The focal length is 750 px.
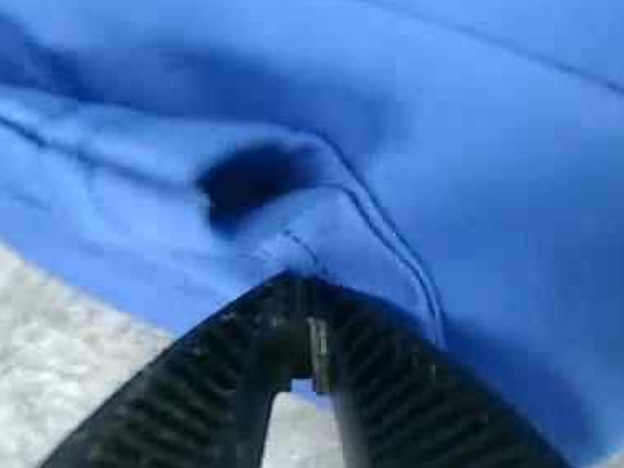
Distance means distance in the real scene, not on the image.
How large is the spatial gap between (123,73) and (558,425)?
0.091 m

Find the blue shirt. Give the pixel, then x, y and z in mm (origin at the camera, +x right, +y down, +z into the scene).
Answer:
(502, 9), at (23, -28, 90)

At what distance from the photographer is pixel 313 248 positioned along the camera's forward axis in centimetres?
11.7

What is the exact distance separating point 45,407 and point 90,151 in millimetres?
71

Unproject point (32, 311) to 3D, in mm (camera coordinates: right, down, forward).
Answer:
(-50, 14, 140)

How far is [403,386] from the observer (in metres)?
0.103

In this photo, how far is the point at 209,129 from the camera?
0.106 meters

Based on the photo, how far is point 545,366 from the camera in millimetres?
121

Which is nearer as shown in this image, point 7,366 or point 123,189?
point 123,189

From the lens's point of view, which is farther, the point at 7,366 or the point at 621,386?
the point at 7,366

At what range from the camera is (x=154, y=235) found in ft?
0.374

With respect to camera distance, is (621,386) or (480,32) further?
(621,386)

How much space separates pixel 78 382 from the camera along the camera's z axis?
5.92 inches

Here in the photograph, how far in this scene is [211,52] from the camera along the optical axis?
10.1 centimetres

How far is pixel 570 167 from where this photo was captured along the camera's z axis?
99 mm

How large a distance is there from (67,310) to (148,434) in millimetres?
50

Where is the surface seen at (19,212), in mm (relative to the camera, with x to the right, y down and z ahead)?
(-45, -3, 120)
